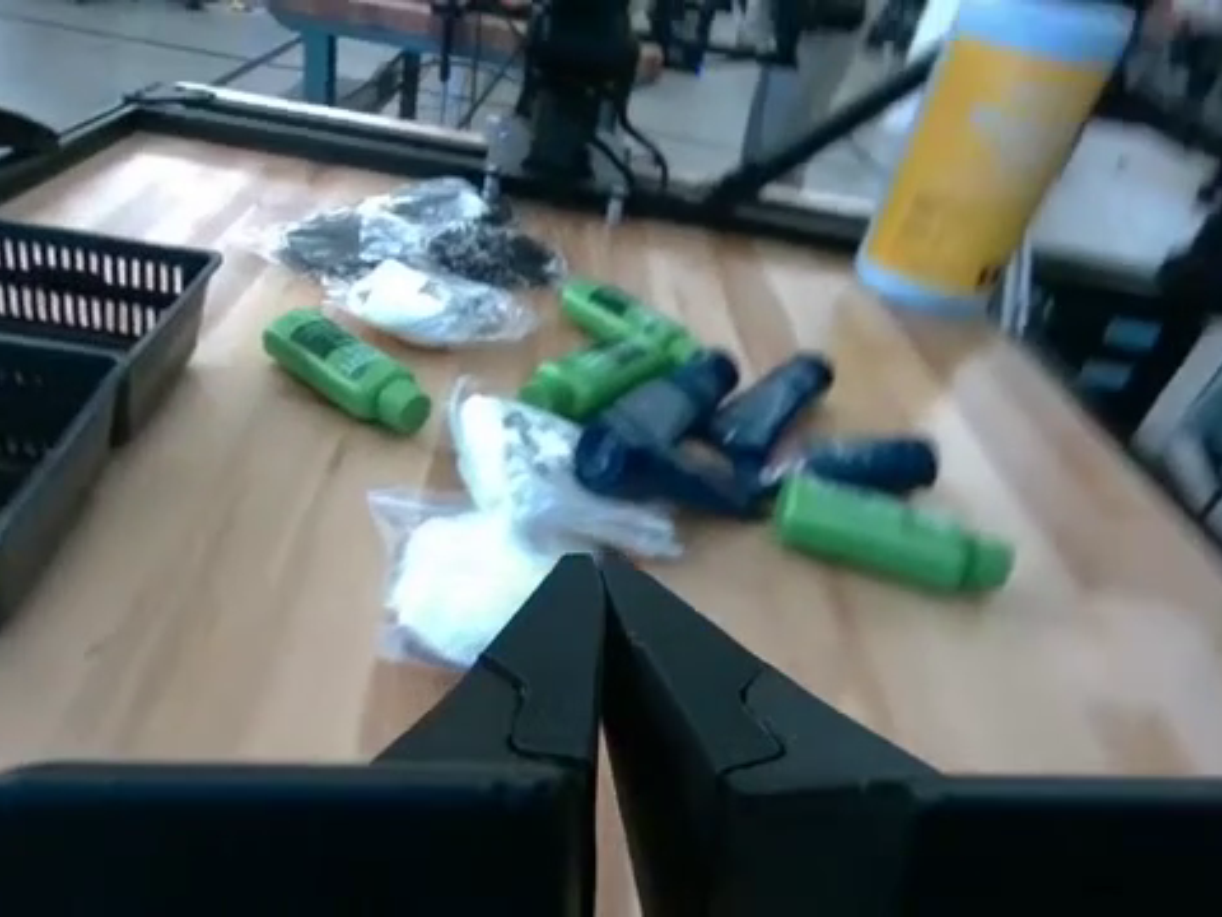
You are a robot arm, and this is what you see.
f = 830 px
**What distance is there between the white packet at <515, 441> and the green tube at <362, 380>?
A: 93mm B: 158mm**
A: 93mm

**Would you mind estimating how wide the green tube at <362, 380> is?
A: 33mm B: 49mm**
A: 33mm

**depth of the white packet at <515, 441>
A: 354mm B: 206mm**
A: 354mm

